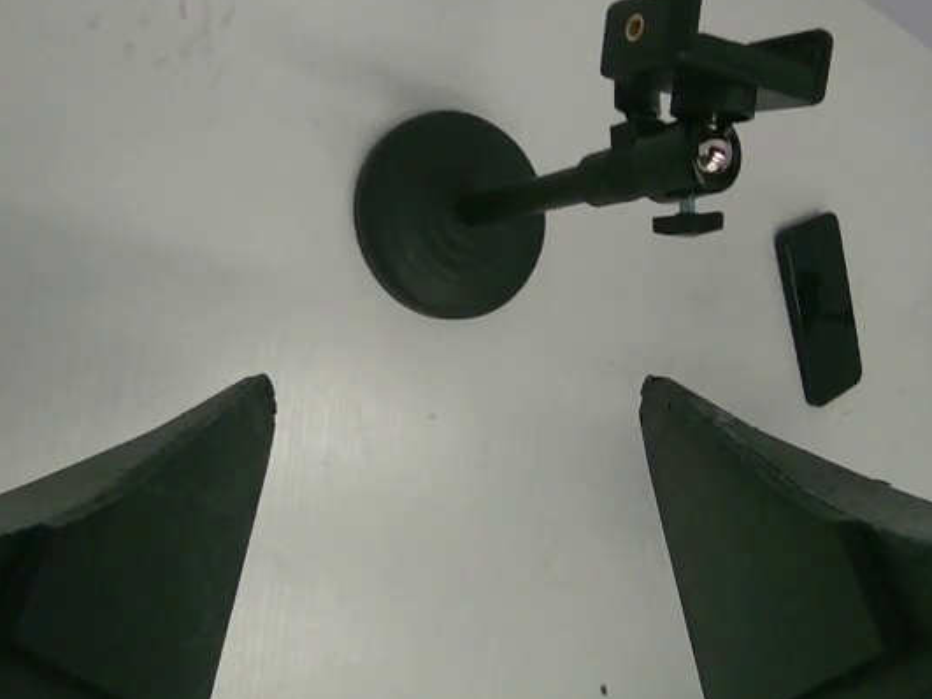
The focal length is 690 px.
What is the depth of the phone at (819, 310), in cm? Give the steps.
Actual size ~ 14.3 cm
Edge pixels: (805, 222), (834, 397)
Size in pixels = sqrt((834 - 805)**2 + (397 - 222)**2) = 177 px
Distance from the camera = focal length * actual size / size in pixels = 690 * 14.3 / 177 = 55.7 cm
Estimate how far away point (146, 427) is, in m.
0.301
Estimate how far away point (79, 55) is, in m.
0.288
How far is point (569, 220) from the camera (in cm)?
42.2
